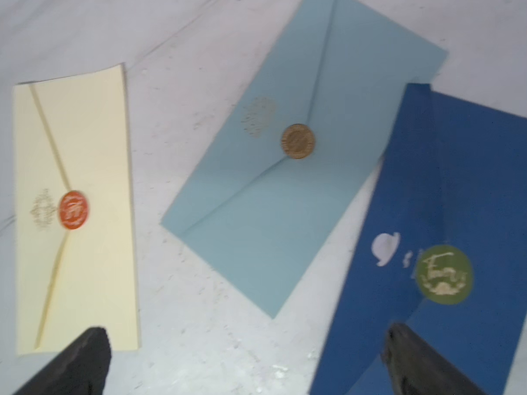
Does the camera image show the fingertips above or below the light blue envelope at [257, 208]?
In the camera image, the fingertips are below the light blue envelope at [257, 208].
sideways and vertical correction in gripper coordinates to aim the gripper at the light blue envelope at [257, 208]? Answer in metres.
In the tool frame, pointing the fingers straight at the light blue envelope at [257, 208] calls for a shift of 0.010 m right and 0.036 m down.
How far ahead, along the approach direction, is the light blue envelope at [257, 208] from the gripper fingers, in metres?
The light blue envelope at [257, 208] is 0.130 m ahead.
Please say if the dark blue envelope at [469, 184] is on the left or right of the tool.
From what I can see, right.
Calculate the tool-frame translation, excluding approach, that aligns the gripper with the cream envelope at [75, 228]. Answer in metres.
The alignment correction needed for the cream envelope at [75, 228] in the gripper's frame is 0.148 m left and 0.065 m down.
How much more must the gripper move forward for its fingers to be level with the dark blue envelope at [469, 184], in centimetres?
Roughly 11.5 cm ahead of the tips.
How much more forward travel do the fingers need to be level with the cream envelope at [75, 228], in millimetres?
145 mm more.
